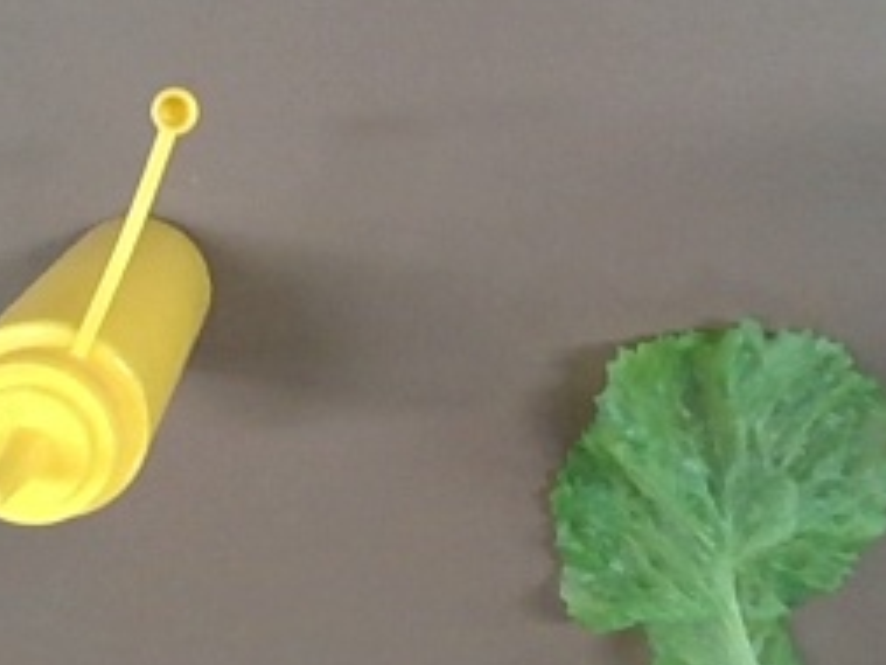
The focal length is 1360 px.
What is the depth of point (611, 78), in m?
0.428
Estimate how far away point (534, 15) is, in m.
0.424
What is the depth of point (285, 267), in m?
0.440
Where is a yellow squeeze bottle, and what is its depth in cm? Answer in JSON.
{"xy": [50, 411], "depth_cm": 29.2}
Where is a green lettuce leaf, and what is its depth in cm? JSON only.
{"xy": [733, 474], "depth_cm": 43.8}
